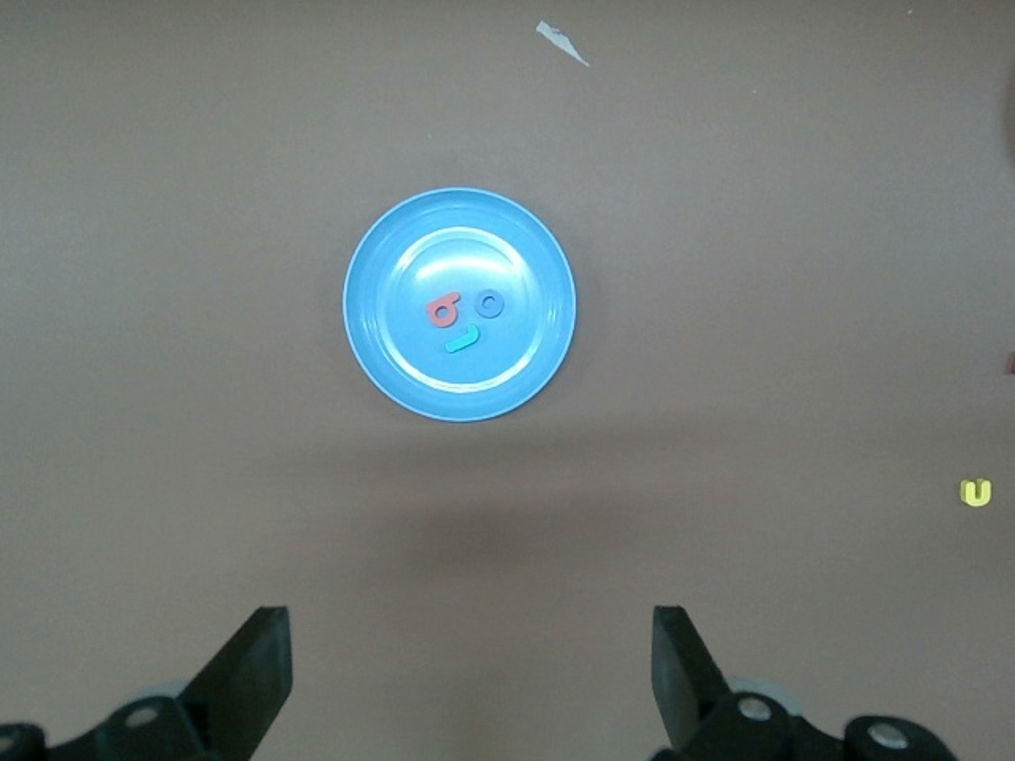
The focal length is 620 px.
**Question:** Exceeds 4 inches in width: the blue plate? Return a boolean.
**Answer:** true

**Question:** Camera-to-blue plate range, in inches? A rough figure will do. Write numbers in words.
**Answer:** twenty-one inches

